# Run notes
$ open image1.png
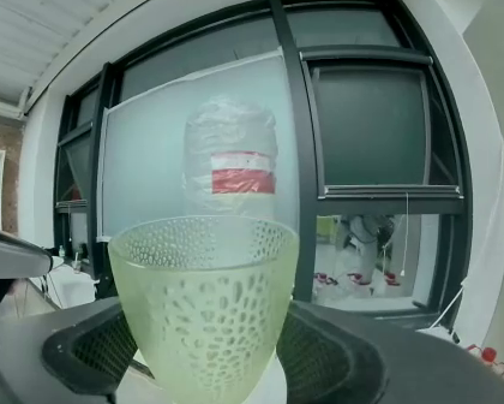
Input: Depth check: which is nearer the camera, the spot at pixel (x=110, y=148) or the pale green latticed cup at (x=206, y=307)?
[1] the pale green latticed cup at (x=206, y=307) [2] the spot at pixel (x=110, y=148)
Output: [1] the pale green latticed cup at (x=206, y=307)
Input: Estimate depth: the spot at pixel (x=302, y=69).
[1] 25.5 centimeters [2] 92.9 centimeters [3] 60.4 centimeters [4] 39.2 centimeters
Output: [2] 92.9 centimeters
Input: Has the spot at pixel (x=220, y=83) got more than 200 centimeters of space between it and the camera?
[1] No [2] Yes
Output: [1] No
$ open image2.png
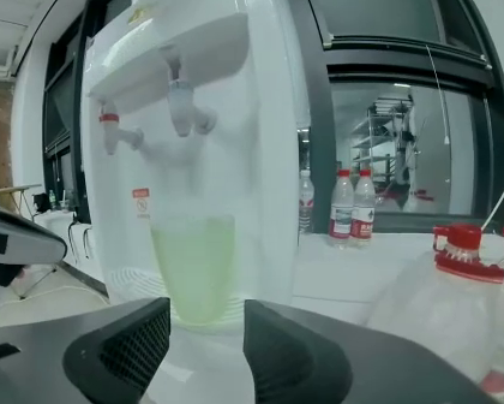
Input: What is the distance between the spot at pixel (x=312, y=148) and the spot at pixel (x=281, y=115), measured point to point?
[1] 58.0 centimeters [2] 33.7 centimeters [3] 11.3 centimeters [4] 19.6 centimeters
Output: [1] 58.0 centimeters
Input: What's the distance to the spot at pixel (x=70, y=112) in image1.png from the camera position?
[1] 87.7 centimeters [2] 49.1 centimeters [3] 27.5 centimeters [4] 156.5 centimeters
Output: [4] 156.5 centimeters
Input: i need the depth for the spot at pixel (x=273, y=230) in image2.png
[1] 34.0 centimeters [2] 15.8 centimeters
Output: [2] 15.8 centimeters
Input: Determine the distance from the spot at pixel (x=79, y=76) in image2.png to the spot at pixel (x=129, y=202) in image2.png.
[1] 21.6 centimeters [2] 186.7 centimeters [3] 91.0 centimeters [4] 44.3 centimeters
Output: [2] 186.7 centimeters
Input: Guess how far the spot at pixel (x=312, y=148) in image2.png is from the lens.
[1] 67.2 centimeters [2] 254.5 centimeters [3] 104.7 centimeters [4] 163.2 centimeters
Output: [1] 67.2 centimeters
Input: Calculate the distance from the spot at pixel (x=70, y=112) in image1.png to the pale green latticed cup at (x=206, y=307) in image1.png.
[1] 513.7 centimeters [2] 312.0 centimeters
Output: [2] 312.0 centimeters
